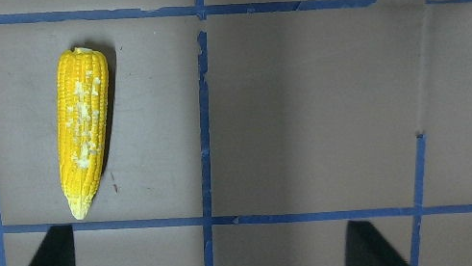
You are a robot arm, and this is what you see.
- Is the corn at column 83, row 66 positioned less than 7.9 in from the arm's fingertips?
A) No B) Yes
- A) No
